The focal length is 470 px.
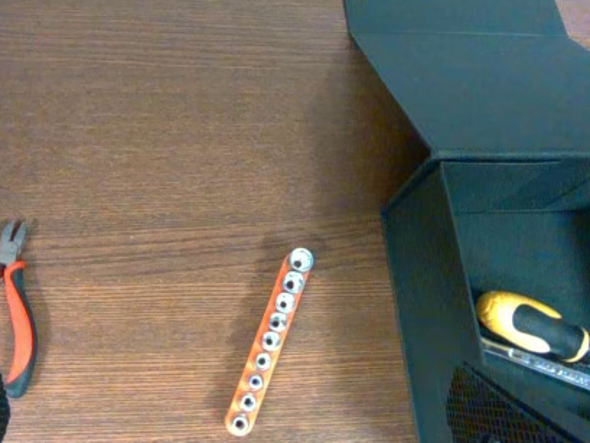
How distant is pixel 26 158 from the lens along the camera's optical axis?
12.22 inches

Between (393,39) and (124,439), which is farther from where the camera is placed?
(393,39)

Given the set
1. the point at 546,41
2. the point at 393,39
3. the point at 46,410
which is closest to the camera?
the point at 46,410

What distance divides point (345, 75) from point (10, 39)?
0.27 metres

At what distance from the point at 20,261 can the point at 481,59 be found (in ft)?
1.23

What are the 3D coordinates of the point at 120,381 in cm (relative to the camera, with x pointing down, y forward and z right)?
(9.8, 27.3, -10.6)

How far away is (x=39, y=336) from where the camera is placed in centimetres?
27.1

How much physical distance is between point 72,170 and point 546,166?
309mm

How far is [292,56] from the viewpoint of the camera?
389mm

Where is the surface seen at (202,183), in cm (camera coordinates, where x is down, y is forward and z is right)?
(-2.7, 33.2, -6.7)

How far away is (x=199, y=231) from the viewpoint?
0.32 meters

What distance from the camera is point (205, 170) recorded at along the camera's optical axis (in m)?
0.34

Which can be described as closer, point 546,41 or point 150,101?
point 150,101

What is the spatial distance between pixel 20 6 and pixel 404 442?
0.43m

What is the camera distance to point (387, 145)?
0.38 m

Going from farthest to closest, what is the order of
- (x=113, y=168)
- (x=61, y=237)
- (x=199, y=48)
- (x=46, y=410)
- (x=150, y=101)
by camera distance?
(x=199, y=48) > (x=150, y=101) > (x=113, y=168) > (x=61, y=237) > (x=46, y=410)

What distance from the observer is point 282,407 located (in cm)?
28.9

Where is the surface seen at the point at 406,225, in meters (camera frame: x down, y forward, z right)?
(0.003, 0.319, 0.071)

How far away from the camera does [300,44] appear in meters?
0.40

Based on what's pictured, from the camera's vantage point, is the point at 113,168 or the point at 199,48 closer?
the point at 113,168

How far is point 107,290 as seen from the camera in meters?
0.29

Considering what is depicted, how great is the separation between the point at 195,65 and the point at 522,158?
0.790ft

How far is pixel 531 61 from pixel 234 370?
0.34 m
